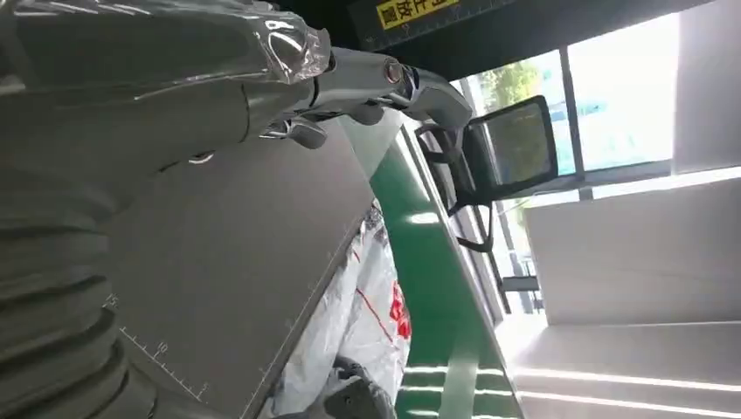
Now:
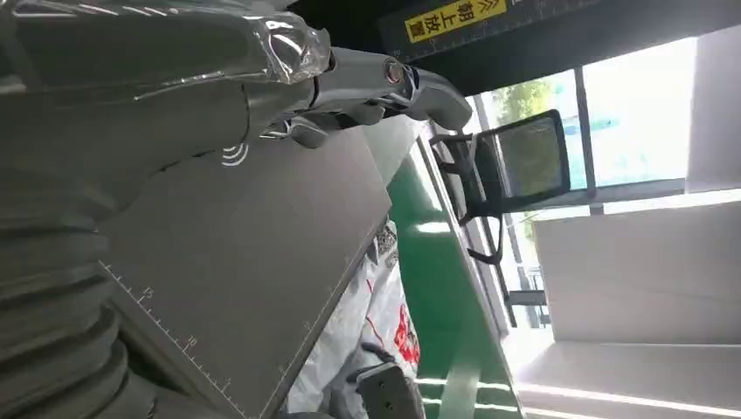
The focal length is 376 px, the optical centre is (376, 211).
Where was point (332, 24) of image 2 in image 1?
[303, 12]
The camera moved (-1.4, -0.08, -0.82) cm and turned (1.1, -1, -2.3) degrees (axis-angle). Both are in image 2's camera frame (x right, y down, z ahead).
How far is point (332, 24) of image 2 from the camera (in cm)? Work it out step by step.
Same point in image 1: (303, 12)
Lens distortion: small
With the camera's turn undone = (303, 12) rotated by (-1.1, 1, 2.3) degrees = (318, 19)
Disparity in x = 318 − 332 = -14 px
Pixels from centre = 318 − 376 = -58 px
Depth = (focal length × move right − pixels from centre × move ahead) / disparity = (376 × (-1.4) − (-58) × (-0.82)) / (-14) = (-526.4 − 47.56) / (-14) = -573.96 / (-14) = 41.0 cm
